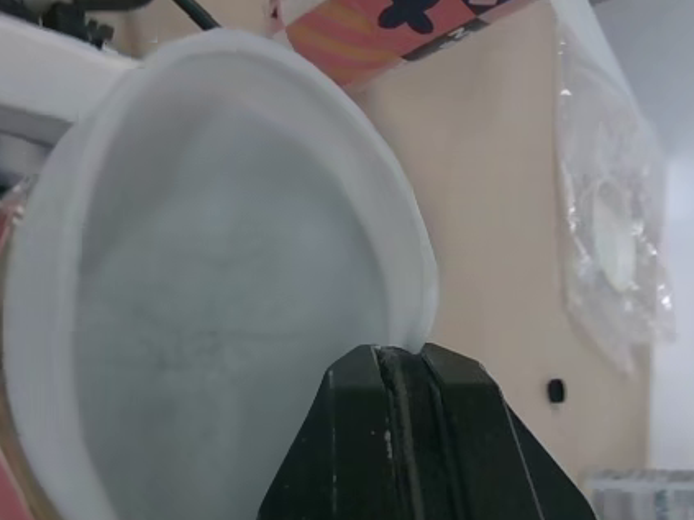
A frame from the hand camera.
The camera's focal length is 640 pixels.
Please determine whether the spot at pixel (299, 458) is closer to the camera than the white lid at pixel (210, 338).
yes
Let me know how far beyond the spot at pixel (173, 99) the spot at pixel (330, 125) sits along the viewing direction. Use centimeters. Roughly is fine. Digits only.
2
Distance of the spot at pixel (156, 450) from the lens, in centimeters? Roughly is fine. Digits only.
9
In this picture, how far from the camera is the spot at pixel (294, 176), in centimeters? Roughly is fine. Digits only.
11
